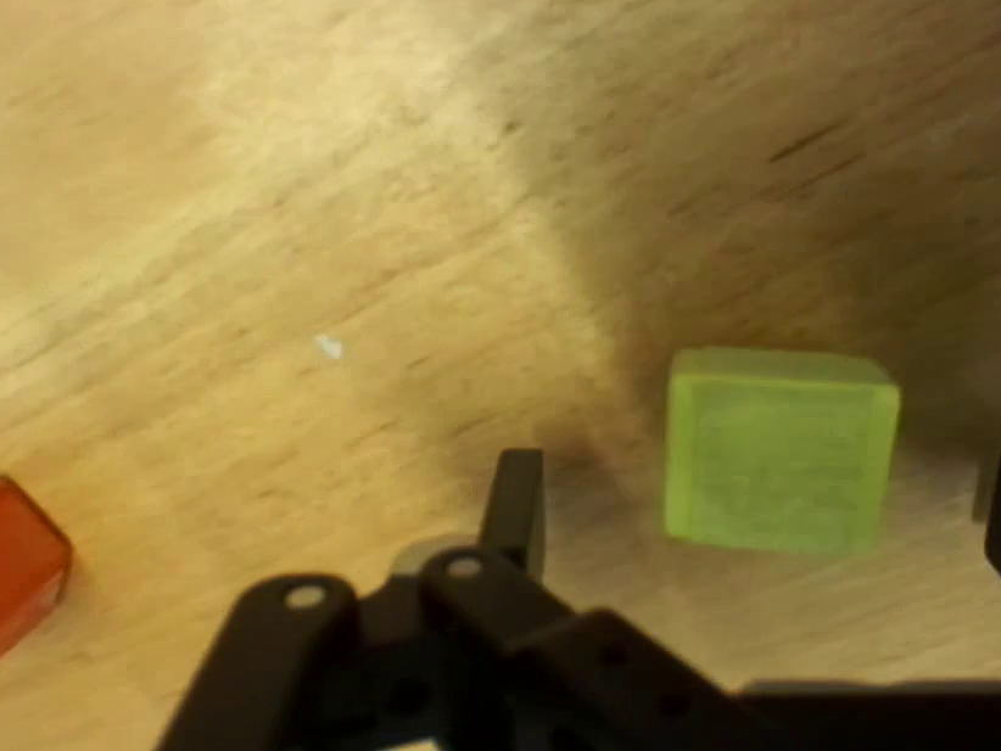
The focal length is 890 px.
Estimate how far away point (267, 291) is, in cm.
16.6
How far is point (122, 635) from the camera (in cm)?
20.9
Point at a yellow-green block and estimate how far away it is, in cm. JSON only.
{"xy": [784, 461], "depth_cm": 13.6}
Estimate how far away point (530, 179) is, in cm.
15.2
